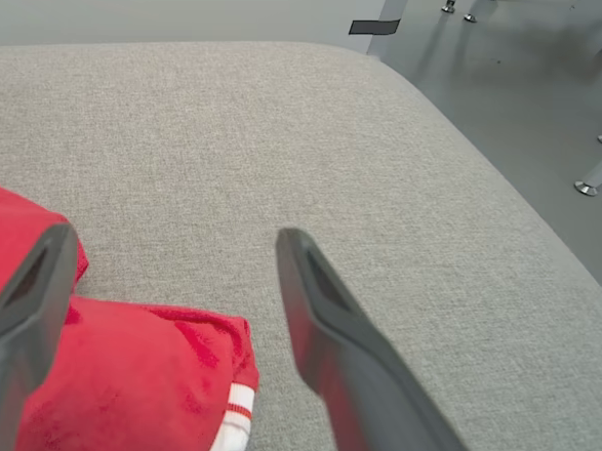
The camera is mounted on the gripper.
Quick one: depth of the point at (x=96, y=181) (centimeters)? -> 26.6
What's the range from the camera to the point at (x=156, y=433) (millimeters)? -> 146
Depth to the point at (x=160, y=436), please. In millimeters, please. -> 147
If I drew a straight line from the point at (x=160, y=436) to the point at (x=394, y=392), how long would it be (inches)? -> 3.8
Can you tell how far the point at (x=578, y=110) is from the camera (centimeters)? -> 133.3
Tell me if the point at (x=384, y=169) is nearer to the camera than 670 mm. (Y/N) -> Y.
